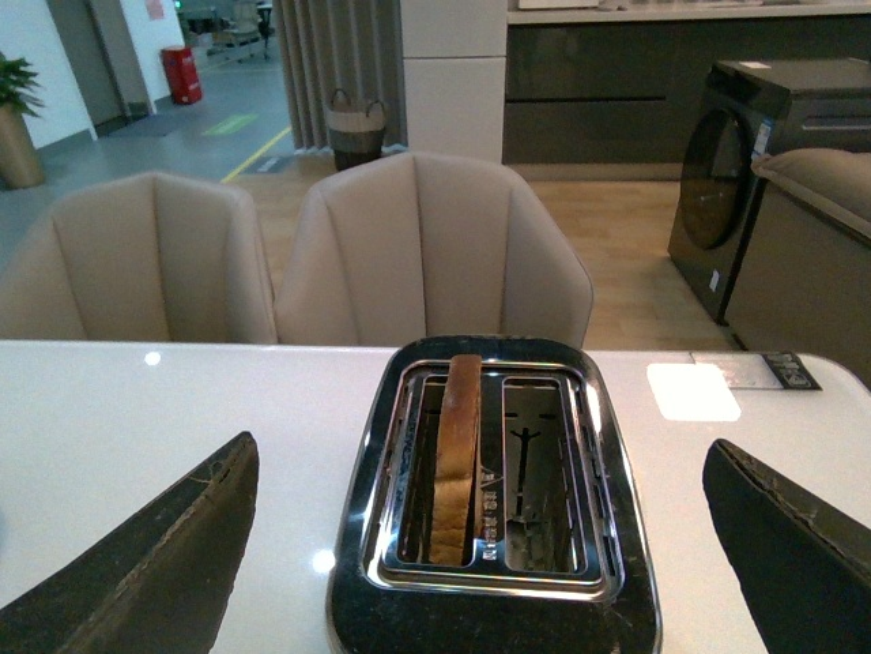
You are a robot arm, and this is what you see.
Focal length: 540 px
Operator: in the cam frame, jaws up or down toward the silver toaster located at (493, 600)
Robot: Nudge it down.
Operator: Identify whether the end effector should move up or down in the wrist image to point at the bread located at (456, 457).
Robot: Nudge it down.
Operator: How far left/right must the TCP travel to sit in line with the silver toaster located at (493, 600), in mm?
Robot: That's 17 millimetres to the right.
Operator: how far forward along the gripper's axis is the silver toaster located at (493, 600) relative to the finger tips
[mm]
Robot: Around 71 millimetres forward.
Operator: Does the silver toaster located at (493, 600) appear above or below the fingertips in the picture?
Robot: The silver toaster located at (493, 600) appears below the fingertips in the picture.
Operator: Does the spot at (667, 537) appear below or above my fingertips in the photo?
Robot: The spot at (667, 537) appears below the fingertips in the photo.
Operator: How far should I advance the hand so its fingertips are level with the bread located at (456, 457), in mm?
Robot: 130 millimetres ahead.
